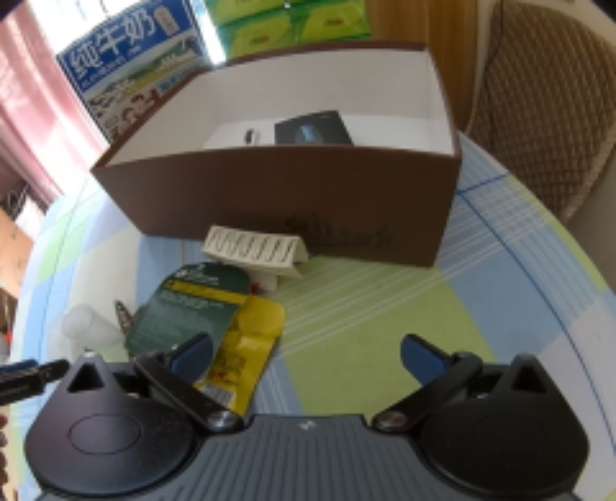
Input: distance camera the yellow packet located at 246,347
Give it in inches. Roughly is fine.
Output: 9
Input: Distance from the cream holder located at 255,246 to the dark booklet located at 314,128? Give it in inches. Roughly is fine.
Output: 6
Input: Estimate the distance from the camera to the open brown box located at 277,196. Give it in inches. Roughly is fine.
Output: 8
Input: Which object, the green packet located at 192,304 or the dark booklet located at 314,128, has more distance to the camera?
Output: dark booklet
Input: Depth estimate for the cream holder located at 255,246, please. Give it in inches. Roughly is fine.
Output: 9
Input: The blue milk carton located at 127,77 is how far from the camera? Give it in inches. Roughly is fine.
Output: 12
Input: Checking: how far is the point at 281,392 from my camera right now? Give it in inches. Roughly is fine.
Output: 8
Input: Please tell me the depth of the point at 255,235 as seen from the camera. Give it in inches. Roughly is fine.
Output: 9
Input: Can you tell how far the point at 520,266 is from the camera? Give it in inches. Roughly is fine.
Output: 8
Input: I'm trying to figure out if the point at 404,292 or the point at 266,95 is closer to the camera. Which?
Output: point at 404,292
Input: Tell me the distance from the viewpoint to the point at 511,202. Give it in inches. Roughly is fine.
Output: 10
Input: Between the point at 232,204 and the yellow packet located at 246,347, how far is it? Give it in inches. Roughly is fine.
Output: 5
